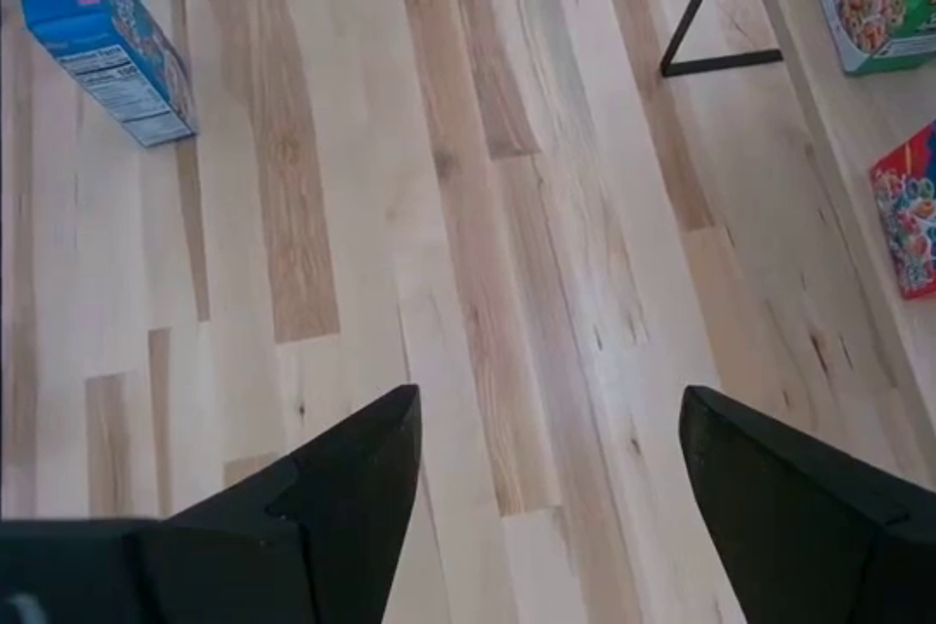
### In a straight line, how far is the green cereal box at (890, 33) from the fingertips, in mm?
283mm

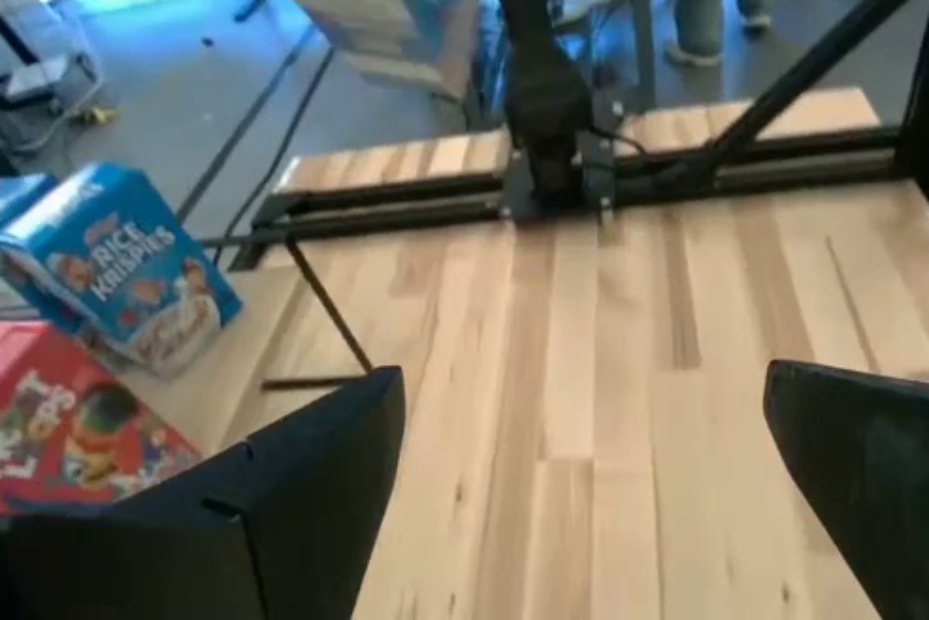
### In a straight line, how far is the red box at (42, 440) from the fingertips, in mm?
279mm

